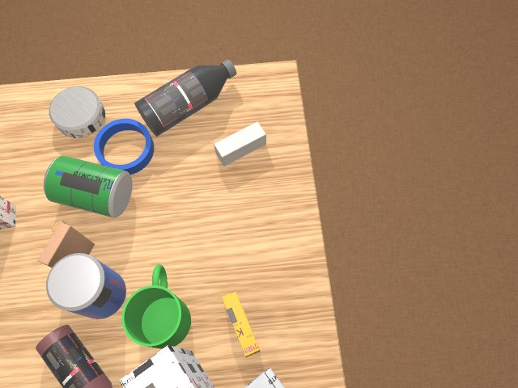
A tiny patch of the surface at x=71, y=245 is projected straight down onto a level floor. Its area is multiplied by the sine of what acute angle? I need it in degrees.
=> 0
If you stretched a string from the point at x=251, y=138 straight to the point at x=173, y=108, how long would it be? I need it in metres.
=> 0.13
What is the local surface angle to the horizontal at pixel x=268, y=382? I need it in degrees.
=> 0
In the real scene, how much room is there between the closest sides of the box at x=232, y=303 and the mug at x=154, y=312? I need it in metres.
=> 0.05
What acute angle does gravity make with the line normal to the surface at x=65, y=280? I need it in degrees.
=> 0
